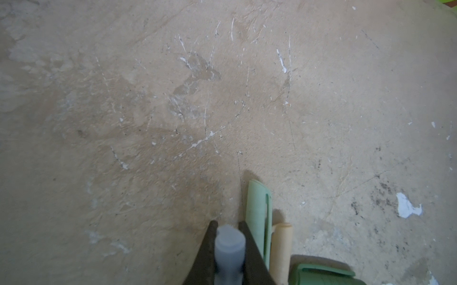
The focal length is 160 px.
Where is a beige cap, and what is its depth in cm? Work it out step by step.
Location: (281, 246)
Edge pixels: (270, 252), (291, 254)
Span in the image = sqrt((291 - 270)^2 + (254 - 252)^2) = 21 px
True span ≈ 1.4 cm
Depth = focal length * true span / span in the image = 160 * 1.4 / 21 = 10.7 cm
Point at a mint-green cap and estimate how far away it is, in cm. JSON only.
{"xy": [258, 215], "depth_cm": 10.8}
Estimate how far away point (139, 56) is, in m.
0.13
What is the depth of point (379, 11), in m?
0.22
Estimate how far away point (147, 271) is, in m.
0.10
